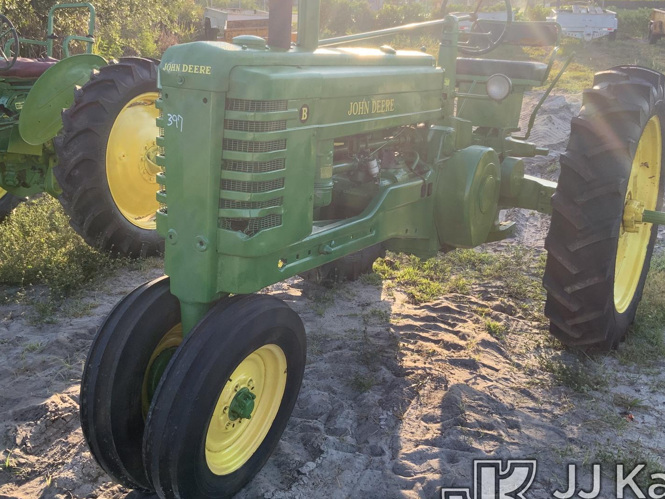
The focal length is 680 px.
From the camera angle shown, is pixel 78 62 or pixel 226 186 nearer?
pixel 226 186

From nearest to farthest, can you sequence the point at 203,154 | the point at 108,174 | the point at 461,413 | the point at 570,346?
the point at 203,154 → the point at 461,413 → the point at 570,346 → the point at 108,174

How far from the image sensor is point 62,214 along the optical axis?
6132 millimetres

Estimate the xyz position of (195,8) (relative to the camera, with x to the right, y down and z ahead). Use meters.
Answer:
(-4.92, -8.68, 24.07)

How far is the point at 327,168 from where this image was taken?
3.04 metres

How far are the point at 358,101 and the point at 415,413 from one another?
1540 mm

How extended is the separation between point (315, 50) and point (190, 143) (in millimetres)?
783

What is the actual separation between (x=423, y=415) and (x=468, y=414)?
219 millimetres

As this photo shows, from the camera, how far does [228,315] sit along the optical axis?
2540 mm

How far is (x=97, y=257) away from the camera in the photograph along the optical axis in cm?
514

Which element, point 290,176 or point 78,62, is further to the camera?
point 78,62

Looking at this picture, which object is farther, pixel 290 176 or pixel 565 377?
pixel 565 377

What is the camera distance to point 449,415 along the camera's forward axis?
3.38 m

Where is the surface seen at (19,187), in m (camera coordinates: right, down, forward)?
(-2.70, -0.53, 5.83)

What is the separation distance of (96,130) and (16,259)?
3.75 ft

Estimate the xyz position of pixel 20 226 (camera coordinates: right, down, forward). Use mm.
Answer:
(-2674, -194, 5801)

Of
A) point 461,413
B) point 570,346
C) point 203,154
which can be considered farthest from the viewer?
point 570,346

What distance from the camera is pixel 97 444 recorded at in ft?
8.63

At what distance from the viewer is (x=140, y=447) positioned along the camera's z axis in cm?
274

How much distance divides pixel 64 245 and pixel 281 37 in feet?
11.1

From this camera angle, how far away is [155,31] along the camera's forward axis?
18994 millimetres

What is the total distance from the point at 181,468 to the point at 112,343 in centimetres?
55

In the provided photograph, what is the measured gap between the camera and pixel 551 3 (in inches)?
1976
